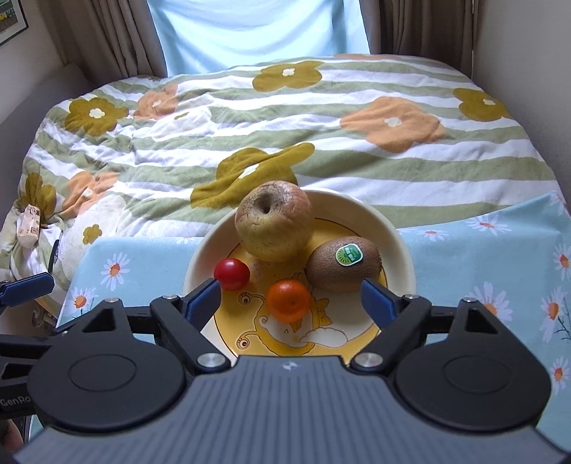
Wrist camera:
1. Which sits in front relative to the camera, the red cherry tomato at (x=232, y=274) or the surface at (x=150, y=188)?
The red cherry tomato at (x=232, y=274)
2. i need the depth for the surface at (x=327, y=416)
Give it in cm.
About 4.2 cm
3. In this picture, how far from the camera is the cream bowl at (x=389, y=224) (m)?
About 0.227 m
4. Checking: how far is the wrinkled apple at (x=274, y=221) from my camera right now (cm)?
About 21.3 cm
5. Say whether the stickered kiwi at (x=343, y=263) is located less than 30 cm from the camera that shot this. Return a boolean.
True
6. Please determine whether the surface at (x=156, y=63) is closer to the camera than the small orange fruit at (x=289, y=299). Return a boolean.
False
